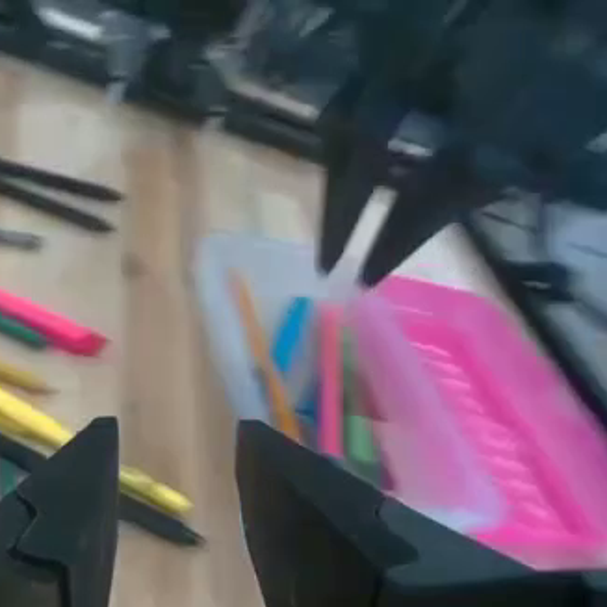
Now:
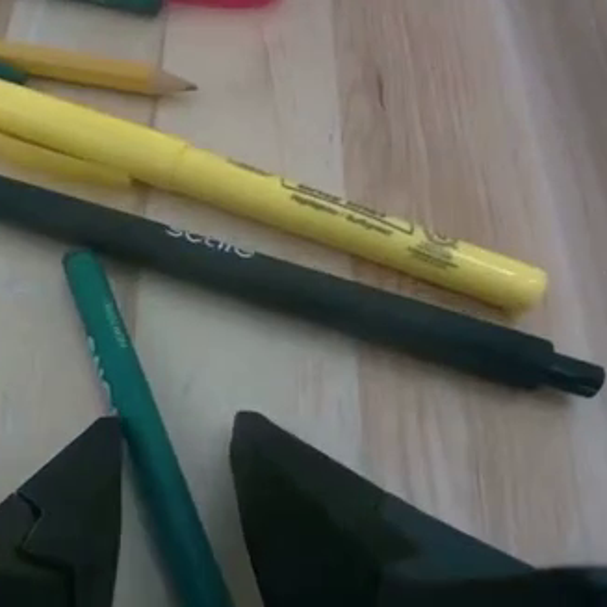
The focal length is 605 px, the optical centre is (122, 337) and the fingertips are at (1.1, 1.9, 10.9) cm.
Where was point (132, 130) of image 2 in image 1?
[30, 410]
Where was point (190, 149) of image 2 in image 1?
[55, 423]
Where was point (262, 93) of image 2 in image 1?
[85, 399]
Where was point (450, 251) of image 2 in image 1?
[157, 488]
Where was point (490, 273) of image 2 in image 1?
[171, 499]
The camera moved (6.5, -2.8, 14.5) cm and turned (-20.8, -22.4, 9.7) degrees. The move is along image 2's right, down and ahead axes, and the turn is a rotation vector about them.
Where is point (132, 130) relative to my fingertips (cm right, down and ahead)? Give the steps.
Match in image 1: (30, 410)
Lens distortion: small
Corrected for the turn = (30, 410) rotated by (20.8, 22.4, -9.7) degrees = (267, 179)
Shift in x = 267 - 132 = 135 px
Pixels from centre = 267 - 122 = 145 px
Depth = (focal length * move right - pixels from centre * move ahead) / shift = (605 * 6.5 - 145 * 14.5) / 135 = (3932.5 - 2102.5) / 135 = 1830 / 135 = 13.6 cm
Right of the camera = (x - centre x) * depth / focal length = (132 - 122) * 13.6 / 605 = 0.2 cm
Down from the camera = (y - centre y) * depth / focal length = (130 - 337) * 13.6 / 605 = -4.7 cm
From the fingertips = (right, down, depth) - fingertips = (0.2, -4.7, 13.6) - (1.1, 1.9, 10.9) = (-0.9, -6.6, 2.7) cm
Would closing now pinch that exact spot? no
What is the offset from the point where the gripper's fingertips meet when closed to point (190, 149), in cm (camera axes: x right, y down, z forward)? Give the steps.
Match in image 1: (55, 423)
Lens distortion: small
Corrected for the turn = (55, 423) rotated by (20.8, 22.4, -9.7) degrees = (296, 187)
Shift in x = 296 - 190 = 106 px
Pixels from centre = 296 - 122 = 174 px
Depth = (focal length * move right - pixels from centre * move ahead) / shift = (605 * 6.5 - 174 * 14.5) / 106 = (3932.5 - 2523) / 106 = 1409.5 / 106 = 13.3 cm
Right of the camera = (x - centre x) * depth / focal length = (190 - 122) * 13.3 / 605 = 1.5 cm
Down from the camera = (y - centre y) * depth / focal length = (149 - 337) * 13.3 / 605 = -4.1 cm
From the fingertips = (right, down, depth) - fingertips = (1.5, -4.1, 13.3) - (1.1, 1.9, 10.9) = (0.4, -6.0, 2.4) cm
Would closing now pinch that exact spot? no
